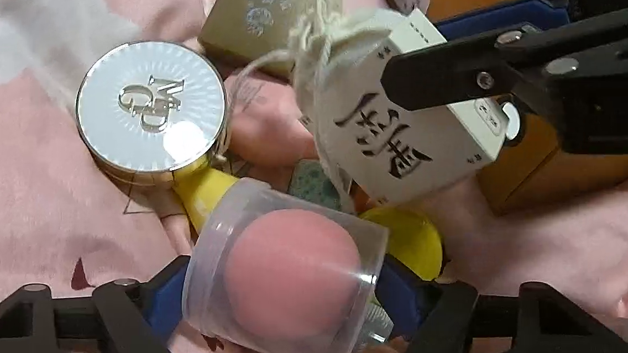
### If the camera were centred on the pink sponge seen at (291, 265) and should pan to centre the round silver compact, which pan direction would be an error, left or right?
right

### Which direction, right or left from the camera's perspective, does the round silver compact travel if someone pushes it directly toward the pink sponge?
right

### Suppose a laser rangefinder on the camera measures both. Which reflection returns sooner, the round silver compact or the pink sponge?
the pink sponge

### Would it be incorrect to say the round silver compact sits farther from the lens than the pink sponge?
no

